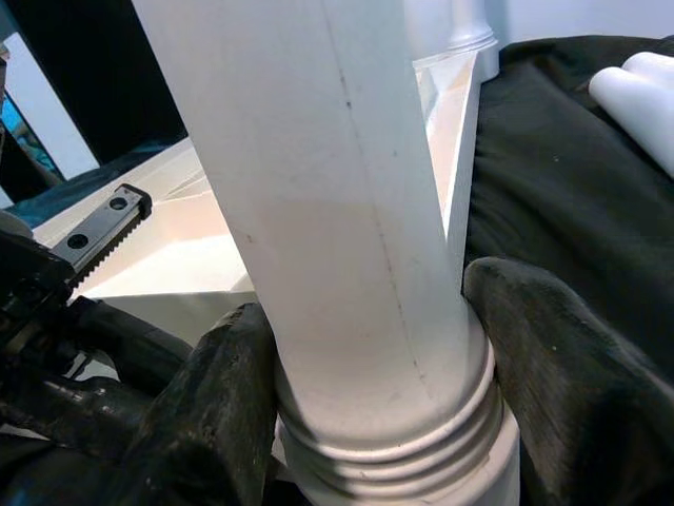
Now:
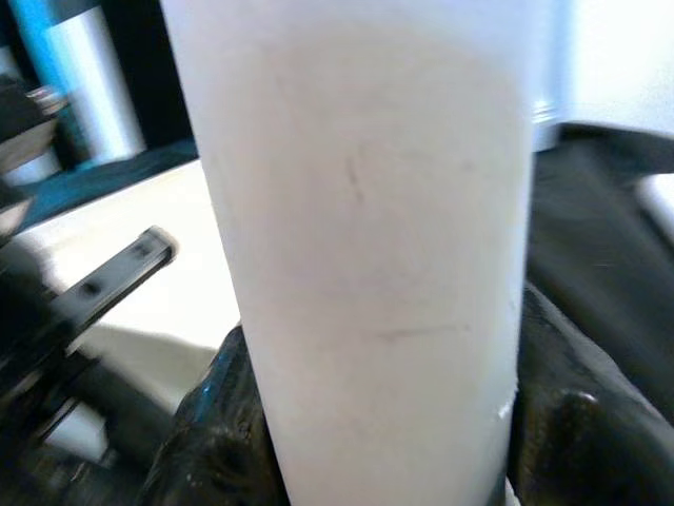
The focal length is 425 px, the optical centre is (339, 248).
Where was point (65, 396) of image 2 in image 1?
[75, 346]
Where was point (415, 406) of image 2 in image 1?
[371, 202]
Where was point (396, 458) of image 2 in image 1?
[367, 255]
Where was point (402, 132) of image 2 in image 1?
out of view
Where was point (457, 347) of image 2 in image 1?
[395, 144]
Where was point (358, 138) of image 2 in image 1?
out of view
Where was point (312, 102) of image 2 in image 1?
out of view
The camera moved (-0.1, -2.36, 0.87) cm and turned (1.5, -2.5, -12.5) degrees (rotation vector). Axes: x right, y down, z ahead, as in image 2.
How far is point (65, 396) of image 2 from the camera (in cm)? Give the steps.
Same point in image 1: (75, 346)
Lens distortion: small
Corrected for the turn = (75, 346) rotated by (-1.5, 2.5, 12.5) degrees = (83, 299)
Parallax in y = 299 - 396 = -97 px
Pixels from centre = 299 - 248 = 51 px
Depth = (focal length × move down - pixels from centre × move ahead) / parallax = (425 × (-2.36) - 51 × 0.87) / (-97) = (-1003 - 44.37) / (-97) = -1047.37 / (-97) = 10.8 cm
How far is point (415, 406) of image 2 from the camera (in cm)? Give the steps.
Same point in image 1: (371, 202)
Lens distortion: small
Corrected for the turn = (371, 202) rotated by (-1.5, 2.5, 12.5) degrees = (398, 223)
Parallax in y = 223 - 406 = -183 px
Pixels from centre = 223 - 248 = -25 px
Depth = (focal length × move down - pixels from centre × move ahead) / parallax = (425 × (-2.36) - (-25) × 0.87) / (-183) = (-1003 - (-21.75)) / (-183) = -981.25 / (-183) = 5.4 cm
